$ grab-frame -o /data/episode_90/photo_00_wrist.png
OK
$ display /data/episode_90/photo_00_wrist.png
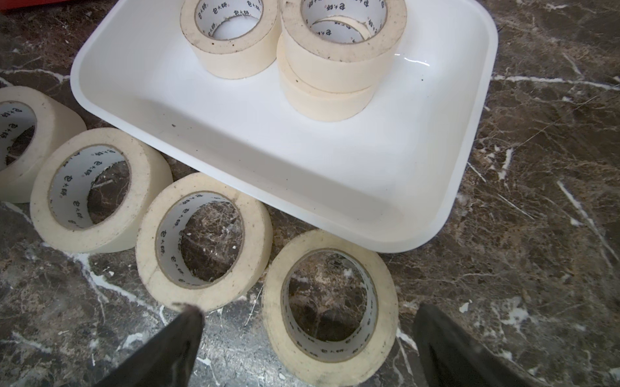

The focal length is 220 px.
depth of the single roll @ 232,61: 25.0 cm
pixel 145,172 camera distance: 21.4 cm
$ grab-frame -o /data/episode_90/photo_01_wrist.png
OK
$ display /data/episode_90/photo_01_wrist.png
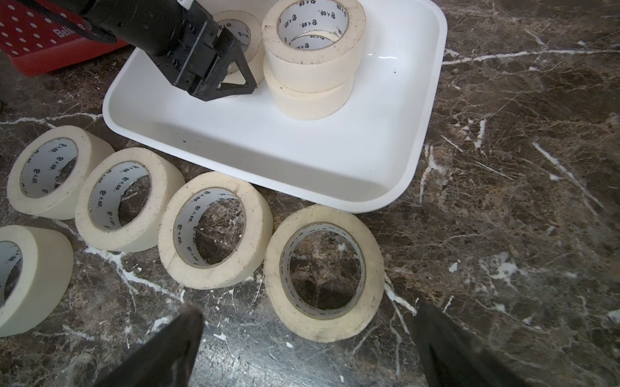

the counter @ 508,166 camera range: 24.6 cm
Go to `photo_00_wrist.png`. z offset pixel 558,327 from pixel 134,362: 14.0 cm
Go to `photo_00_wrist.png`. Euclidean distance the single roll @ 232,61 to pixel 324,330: 28.4 cm
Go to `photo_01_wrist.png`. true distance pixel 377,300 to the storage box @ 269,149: 20.4 cm
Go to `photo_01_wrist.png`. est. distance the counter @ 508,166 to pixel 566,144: 6.7 cm
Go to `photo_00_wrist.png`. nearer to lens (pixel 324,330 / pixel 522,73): pixel 324,330
